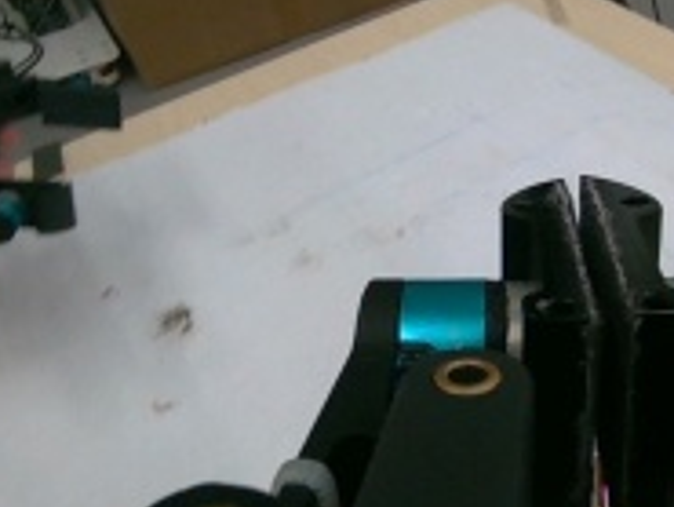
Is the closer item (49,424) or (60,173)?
(49,424)

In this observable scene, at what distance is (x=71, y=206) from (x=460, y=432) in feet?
1.085

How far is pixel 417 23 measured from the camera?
2.196 ft

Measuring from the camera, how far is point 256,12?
198.3 centimetres

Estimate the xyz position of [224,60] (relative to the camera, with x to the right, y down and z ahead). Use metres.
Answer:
(-0.269, -0.479, 2.025)

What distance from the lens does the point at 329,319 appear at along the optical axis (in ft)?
1.359

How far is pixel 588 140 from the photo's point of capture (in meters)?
0.473

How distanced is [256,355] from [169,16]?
1653mm

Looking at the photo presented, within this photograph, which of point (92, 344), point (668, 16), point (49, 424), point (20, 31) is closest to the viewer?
point (49, 424)

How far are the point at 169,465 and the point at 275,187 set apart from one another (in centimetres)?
19.3

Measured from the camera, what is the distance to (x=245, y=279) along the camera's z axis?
17.75 inches

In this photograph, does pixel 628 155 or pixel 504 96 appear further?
pixel 504 96

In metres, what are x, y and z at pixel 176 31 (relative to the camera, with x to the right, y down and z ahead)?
(-0.365, -0.523, 1.938)

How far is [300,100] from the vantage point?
1.906 ft

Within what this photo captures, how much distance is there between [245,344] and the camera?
16.36 inches

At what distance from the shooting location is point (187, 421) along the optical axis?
388 mm

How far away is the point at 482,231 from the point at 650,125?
13.8 centimetres

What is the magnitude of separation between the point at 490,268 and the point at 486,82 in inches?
7.38

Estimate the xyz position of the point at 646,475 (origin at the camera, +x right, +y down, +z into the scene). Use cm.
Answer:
(3.3, 2.4, 8.2)

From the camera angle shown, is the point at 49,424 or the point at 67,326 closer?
the point at 49,424

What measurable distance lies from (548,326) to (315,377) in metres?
0.315

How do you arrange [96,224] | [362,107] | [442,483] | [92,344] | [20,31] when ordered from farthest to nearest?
[20,31] → [362,107] → [96,224] → [92,344] → [442,483]

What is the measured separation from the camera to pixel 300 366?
39.6cm
